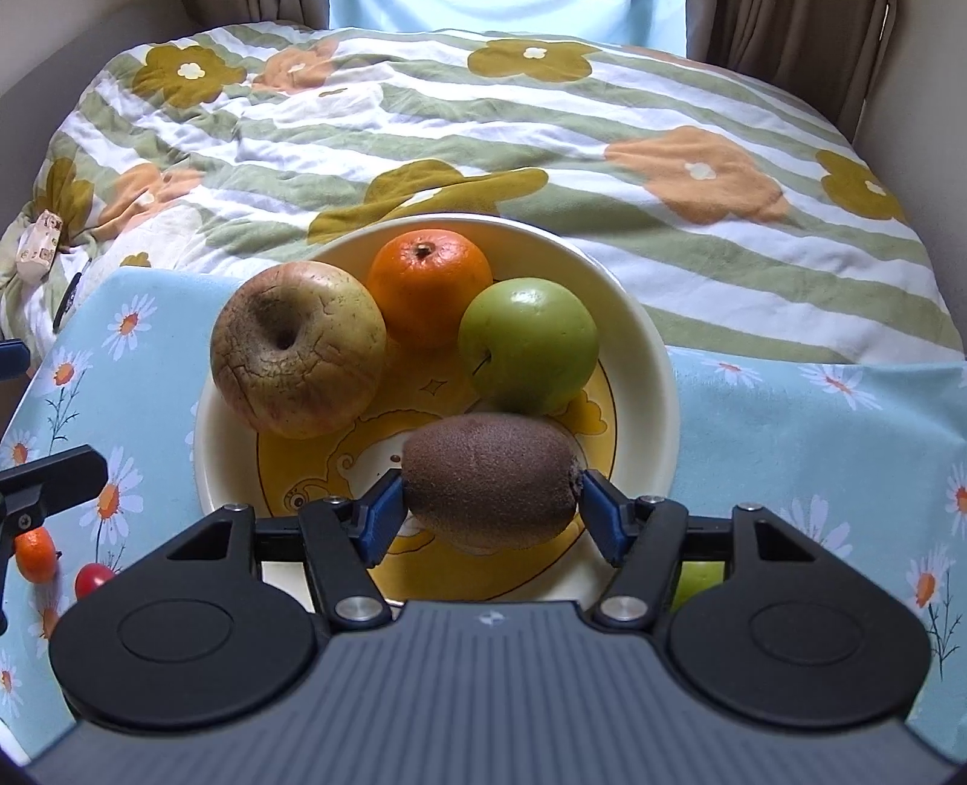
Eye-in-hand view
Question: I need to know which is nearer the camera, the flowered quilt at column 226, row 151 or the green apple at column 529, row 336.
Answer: The green apple

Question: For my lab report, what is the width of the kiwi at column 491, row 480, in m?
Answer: 0.052 metres

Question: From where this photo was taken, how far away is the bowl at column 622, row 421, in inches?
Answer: 7.2 inches

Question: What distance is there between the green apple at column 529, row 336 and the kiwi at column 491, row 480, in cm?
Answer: 6.0 centimetres

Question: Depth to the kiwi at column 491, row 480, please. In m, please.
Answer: 0.123 metres

